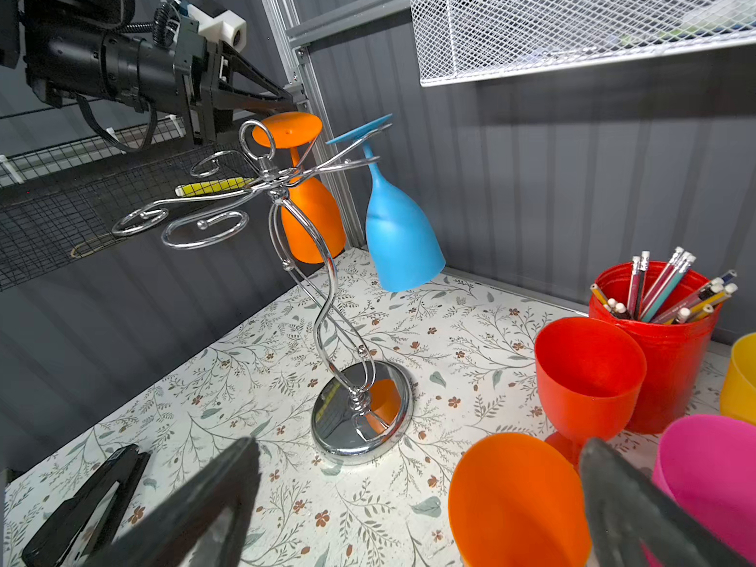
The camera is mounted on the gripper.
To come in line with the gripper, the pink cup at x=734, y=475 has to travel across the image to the left.
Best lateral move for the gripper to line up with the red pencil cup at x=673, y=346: right.
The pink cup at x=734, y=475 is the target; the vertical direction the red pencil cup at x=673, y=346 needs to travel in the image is down.
